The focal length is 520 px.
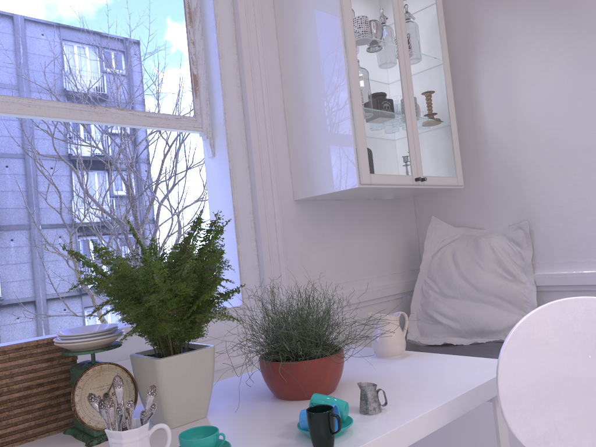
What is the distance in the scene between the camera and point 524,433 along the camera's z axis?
1.08m

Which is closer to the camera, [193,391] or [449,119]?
[193,391]

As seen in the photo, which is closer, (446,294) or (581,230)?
(581,230)

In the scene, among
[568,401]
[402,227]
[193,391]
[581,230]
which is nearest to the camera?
[568,401]

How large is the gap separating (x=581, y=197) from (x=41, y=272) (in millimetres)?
4360

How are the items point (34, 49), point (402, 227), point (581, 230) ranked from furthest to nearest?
1. point (402, 227)
2. point (581, 230)
3. point (34, 49)

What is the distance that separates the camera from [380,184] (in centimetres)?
214

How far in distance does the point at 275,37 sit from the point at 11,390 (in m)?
1.79

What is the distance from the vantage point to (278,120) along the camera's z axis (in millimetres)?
2332

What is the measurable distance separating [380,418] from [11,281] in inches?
170

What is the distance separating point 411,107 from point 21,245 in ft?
12.5

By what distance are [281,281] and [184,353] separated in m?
1.02

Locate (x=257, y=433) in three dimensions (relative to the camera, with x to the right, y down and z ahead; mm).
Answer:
(-89, 463, 1137)

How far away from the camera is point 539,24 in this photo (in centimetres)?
244

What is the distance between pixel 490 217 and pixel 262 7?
1523 mm

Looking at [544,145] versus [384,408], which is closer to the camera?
[384,408]

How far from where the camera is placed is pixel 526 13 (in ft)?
8.14

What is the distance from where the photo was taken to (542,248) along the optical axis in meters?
2.47

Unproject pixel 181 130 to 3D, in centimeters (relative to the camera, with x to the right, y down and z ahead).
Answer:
(-48, -39, 214)

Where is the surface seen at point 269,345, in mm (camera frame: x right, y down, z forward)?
(-78, 332, 1406)

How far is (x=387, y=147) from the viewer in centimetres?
221

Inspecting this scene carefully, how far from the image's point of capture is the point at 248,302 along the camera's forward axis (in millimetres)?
2158

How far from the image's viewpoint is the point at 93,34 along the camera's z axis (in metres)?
1.94
